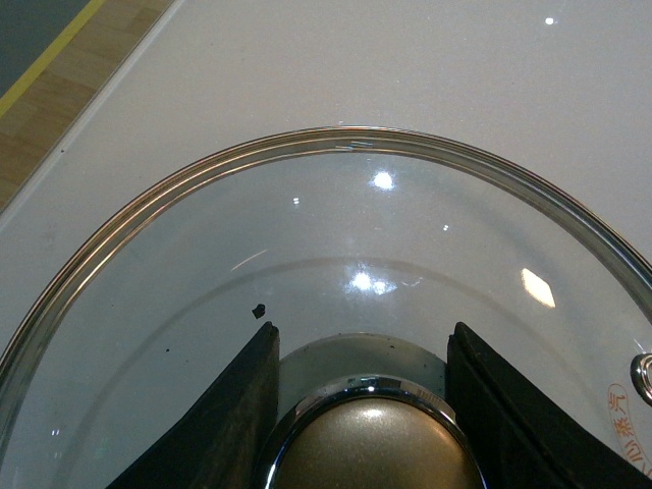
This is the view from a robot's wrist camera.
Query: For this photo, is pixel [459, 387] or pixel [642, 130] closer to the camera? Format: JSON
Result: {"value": "pixel [459, 387]"}
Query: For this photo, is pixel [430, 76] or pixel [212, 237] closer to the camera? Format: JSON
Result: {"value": "pixel [212, 237]"}
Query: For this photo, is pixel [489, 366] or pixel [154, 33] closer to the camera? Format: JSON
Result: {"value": "pixel [489, 366]"}
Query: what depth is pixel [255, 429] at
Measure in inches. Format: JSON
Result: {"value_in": 2.9}
